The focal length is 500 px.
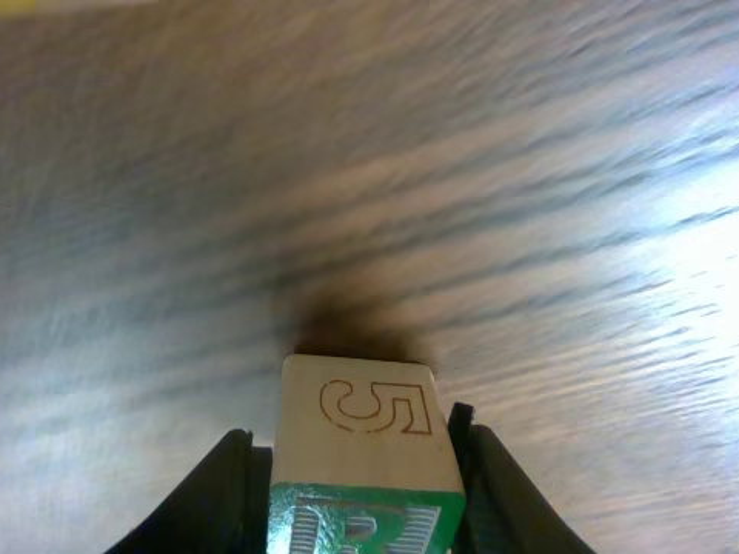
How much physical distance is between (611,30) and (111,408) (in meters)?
0.120

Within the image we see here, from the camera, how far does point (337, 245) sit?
8.9 cm

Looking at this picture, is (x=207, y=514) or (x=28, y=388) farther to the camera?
(x=28, y=388)

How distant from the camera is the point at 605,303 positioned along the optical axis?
0.096 m

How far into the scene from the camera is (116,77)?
74 mm

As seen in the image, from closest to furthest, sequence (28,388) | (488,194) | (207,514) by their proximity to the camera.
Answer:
(207,514)
(488,194)
(28,388)

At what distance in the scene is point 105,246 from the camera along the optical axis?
8.9 cm

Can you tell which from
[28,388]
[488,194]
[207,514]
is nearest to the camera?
[207,514]

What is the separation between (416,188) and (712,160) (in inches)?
1.80

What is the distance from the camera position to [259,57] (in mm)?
73

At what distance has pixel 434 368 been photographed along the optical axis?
0.340ft

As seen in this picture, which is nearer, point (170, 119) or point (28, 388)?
point (170, 119)

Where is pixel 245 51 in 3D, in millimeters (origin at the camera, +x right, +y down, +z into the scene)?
(-18, -34, 73)

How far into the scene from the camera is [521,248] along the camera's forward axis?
0.294ft

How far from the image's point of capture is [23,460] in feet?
0.392

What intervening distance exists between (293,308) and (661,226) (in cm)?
6.6

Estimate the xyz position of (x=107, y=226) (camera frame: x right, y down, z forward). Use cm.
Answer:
(-4.8, -0.9, 8.7)

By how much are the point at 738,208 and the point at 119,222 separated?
0.105 meters

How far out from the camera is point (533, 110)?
3.06 inches

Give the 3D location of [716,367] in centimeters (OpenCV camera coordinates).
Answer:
(6.8, 1.8, 10.3)

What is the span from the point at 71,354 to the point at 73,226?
0.032m

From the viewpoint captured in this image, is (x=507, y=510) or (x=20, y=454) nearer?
(x=507, y=510)

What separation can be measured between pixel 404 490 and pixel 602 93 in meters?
0.066
